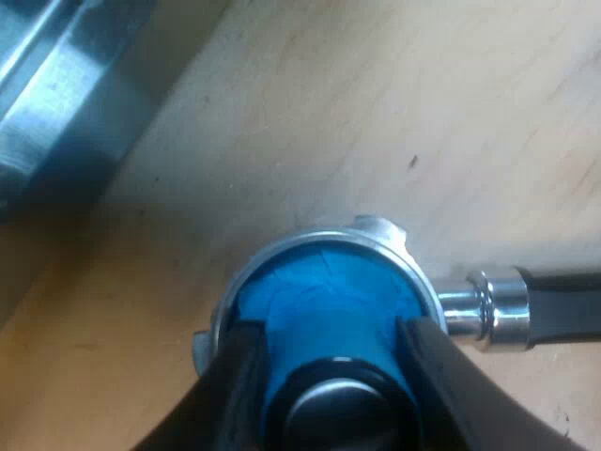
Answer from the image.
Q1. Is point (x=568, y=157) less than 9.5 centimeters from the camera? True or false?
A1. False

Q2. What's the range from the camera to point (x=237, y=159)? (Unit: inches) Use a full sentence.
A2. Point (x=237, y=159) has a depth from the camera of 6.7 inches.

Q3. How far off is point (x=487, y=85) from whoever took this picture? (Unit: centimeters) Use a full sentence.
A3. From the lens, point (x=487, y=85) is about 18.3 centimeters away.

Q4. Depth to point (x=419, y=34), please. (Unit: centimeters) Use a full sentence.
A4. The range from the camera to point (x=419, y=34) is 18.0 centimeters.

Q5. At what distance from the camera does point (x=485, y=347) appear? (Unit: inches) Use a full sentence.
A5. Measured from the camera, point (x=485, y=347) is 6.4 inches away.

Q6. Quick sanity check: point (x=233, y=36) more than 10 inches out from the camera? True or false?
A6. False

